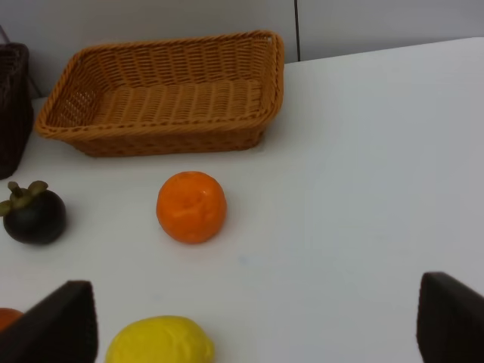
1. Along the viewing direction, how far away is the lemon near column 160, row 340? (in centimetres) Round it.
35 centimetres.
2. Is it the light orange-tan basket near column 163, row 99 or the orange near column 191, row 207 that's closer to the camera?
The orange.
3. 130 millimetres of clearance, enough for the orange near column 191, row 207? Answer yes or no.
Yes.
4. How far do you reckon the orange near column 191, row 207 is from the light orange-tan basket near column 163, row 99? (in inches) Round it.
10 inches.
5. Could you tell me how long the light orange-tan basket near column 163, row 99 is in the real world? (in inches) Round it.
11 inches.
